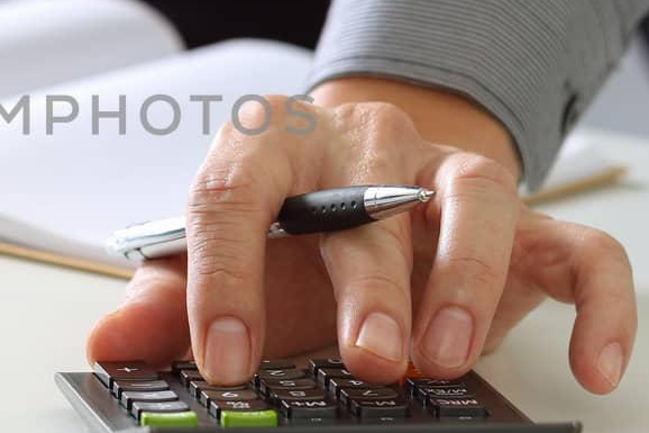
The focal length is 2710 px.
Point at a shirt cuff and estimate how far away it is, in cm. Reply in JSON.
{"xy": [476, 14], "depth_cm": 86.1}
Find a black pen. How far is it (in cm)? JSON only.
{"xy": [288, 217], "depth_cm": 74.6}
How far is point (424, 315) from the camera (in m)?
0.721
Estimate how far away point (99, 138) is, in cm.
93.6
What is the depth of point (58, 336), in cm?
80.5
